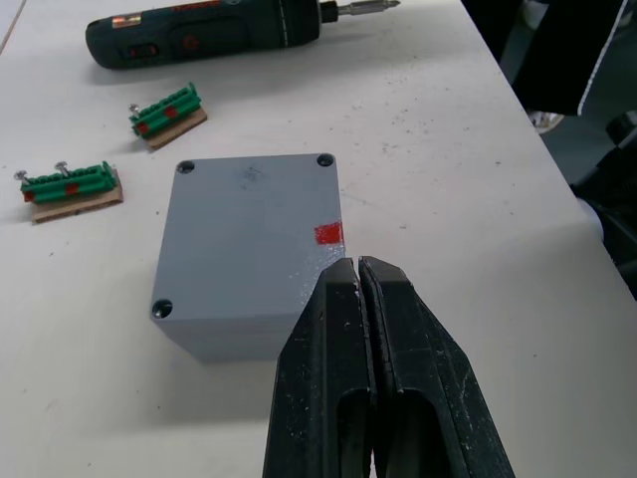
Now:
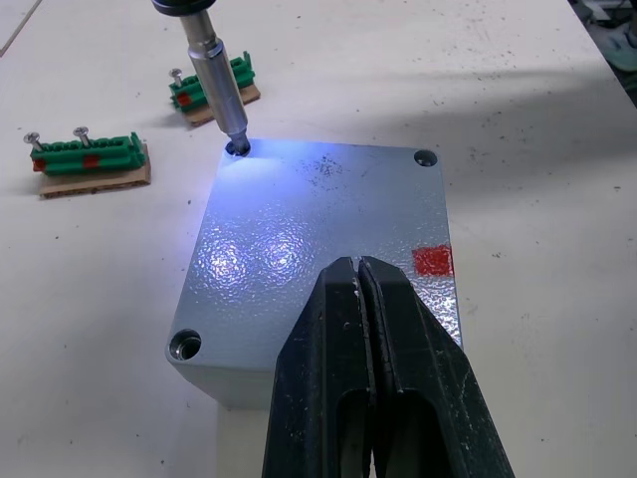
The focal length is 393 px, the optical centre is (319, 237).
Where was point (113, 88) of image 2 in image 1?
[82, 123]
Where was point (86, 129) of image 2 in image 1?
[65, 163]
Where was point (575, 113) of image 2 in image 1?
[469, 104]
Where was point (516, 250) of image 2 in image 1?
[417, 221]
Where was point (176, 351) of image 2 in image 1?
[156, 313]
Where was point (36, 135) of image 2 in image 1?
[24, 173]
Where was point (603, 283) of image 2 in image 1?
[484, 238]
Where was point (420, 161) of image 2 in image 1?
[322, 163]
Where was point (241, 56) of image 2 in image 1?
[187, 86]
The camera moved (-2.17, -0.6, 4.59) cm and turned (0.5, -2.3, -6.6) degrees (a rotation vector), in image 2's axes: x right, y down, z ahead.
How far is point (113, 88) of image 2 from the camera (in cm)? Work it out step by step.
In image 1: (82, 123)
Lens distortion: small
Without the rotation = (82, 123) rotated by (-0.5, 2.3, 6.6) degrees = (118, 104)
Parallax in y = 104 - 88 = 16 px
Pixels from centre = 104 - 237 = -133 px
Depth = (focal length * move down - pixels from centre * move ahead) / parallax = (393 * (-0.6) - (-133) * 4.59) / 16 = (-235.8 - (-610.47)) / 16 = 374.67 / 16 = 23.4 cm
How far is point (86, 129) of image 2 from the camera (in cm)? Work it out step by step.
In image 1: (65, 163)
Lens distortion: small
Without the rotation = (65, 163) rotated by (-0.5, 2.3, 6.6) degrees = (97, 141)
Parallax in y = 141 - 129 = 12 px
Pixels from centre = 141 - 237 = -96 px
Depth = (focal length * move down - pixels from centre * move ahead) / parallax = (393 * (-0.6) - (-96) * 4.59) / 12 = (-235.8 - (-440.64)) / 12 = 204.84 / 12 = 17.1 cm
